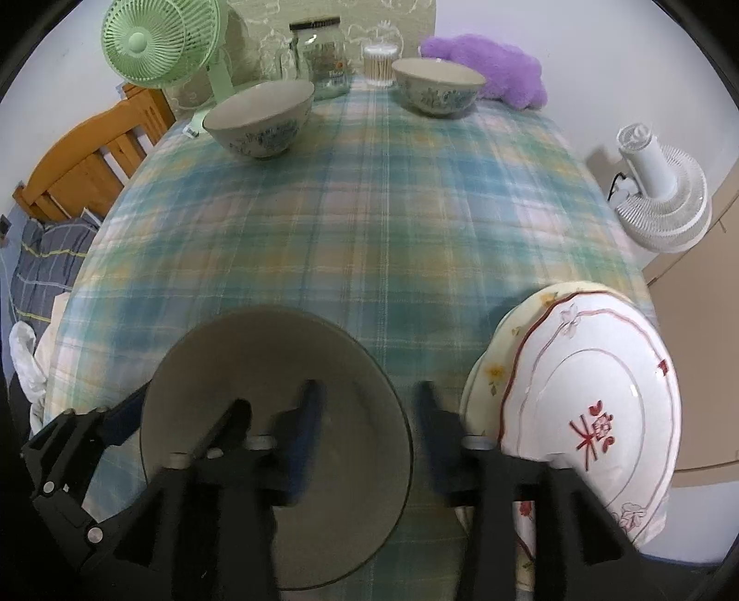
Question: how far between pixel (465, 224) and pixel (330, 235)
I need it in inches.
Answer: 4.6 inches

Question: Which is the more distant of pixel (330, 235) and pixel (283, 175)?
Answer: Pixel (283, 175)

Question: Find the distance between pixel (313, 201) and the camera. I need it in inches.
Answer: 9.5 inches

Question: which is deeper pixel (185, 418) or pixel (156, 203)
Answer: Pixel (156, 203)

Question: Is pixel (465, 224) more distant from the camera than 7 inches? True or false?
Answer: True

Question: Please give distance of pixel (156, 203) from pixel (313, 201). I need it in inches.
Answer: 8.6 inches

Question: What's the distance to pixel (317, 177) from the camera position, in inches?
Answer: 10.1 inches

